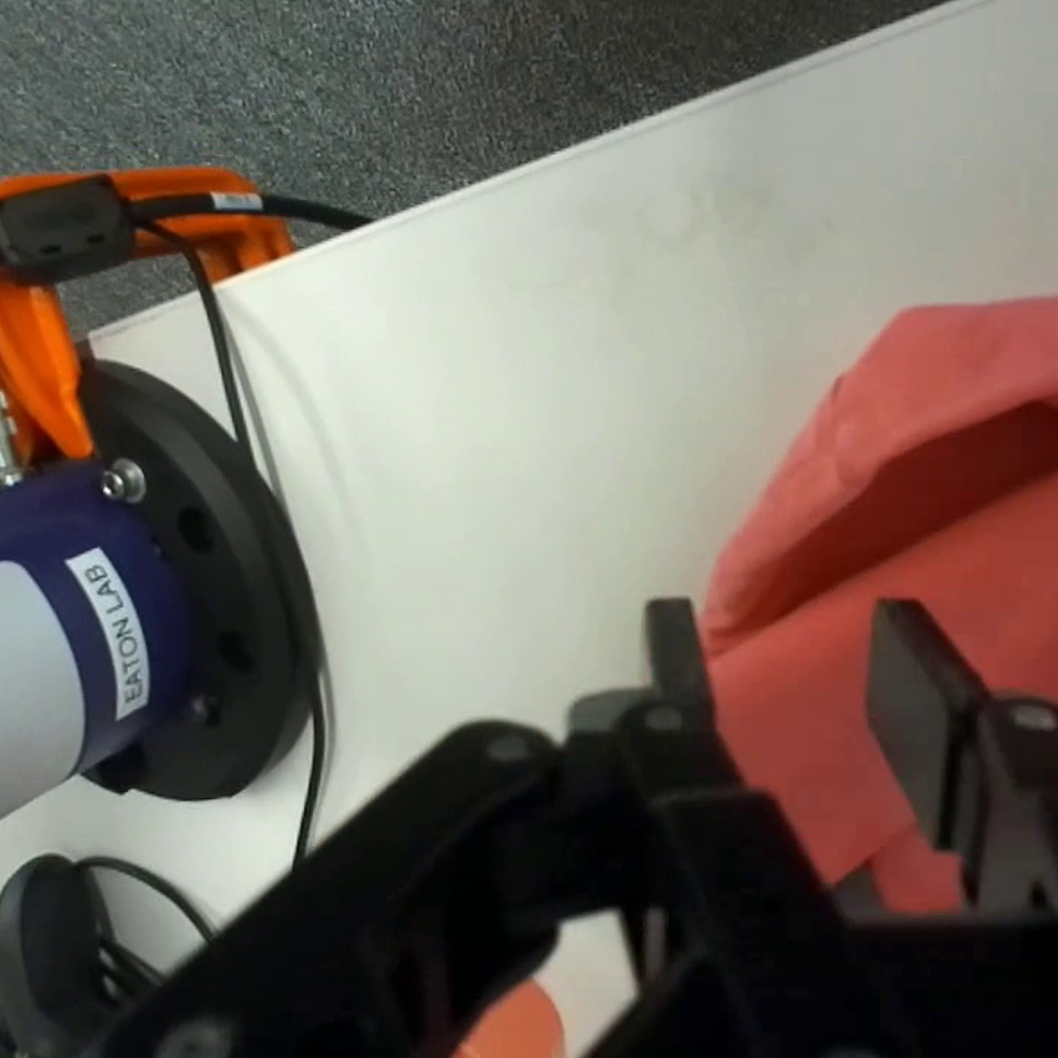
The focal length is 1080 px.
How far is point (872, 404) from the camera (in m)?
0.205
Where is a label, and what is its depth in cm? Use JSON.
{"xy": [113, 631], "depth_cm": 33.1}
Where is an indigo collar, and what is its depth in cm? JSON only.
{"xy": [74, 516], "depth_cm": 33.5}
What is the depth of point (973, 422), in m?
0.196
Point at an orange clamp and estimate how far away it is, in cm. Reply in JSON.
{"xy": [27, 347], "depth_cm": 33.9}
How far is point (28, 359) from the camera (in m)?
0.340
